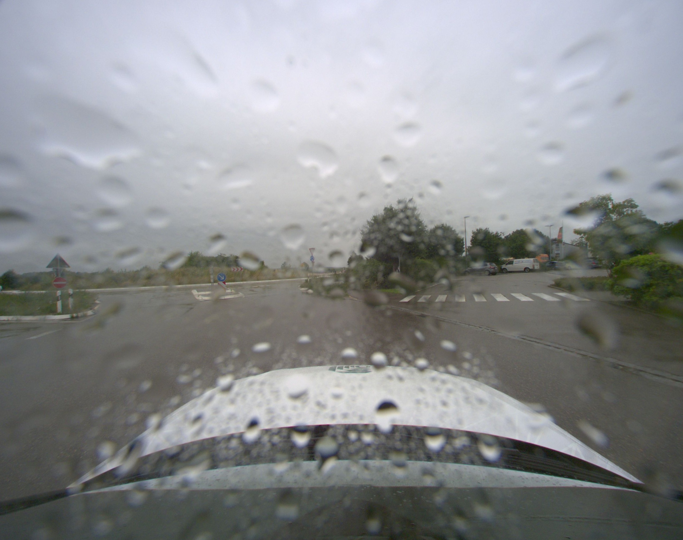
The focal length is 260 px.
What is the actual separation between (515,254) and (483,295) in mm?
37037

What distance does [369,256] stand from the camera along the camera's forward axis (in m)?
24.8

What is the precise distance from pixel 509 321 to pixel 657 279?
3972 millimetres

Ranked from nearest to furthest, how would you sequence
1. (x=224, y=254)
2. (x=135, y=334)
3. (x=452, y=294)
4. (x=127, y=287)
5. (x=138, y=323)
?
(x=135, y=334) → (x=138, y=323) → (x=452, y=294) → (x=127, y=287) → (x=224, y=254)

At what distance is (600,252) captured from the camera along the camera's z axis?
12.0 meters

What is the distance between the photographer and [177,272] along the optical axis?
133 feet

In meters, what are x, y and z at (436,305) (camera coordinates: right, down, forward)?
(3.53, 1.42, 10.04)

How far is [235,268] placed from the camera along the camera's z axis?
35106mm

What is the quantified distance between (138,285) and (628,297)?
4036 cm

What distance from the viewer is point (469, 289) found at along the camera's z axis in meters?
14.5

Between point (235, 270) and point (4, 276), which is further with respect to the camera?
point (4, 276)

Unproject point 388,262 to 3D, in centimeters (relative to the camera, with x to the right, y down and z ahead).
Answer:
(311, -42, 1898)

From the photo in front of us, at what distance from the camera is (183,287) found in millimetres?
29788

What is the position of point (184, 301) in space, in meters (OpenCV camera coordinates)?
(-10.40, 2.10, 16.41)

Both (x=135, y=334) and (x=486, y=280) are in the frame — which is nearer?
(x=135, y=334)

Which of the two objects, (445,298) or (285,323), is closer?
(285,323)

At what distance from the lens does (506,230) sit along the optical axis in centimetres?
3892

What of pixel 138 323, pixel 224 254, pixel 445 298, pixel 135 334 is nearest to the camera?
pixel 135 334

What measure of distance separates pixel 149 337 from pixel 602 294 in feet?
50.6

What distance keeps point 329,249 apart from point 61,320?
1922 cm

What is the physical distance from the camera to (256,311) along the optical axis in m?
10.8

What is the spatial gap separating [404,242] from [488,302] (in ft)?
25.2

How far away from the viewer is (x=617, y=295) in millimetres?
8027
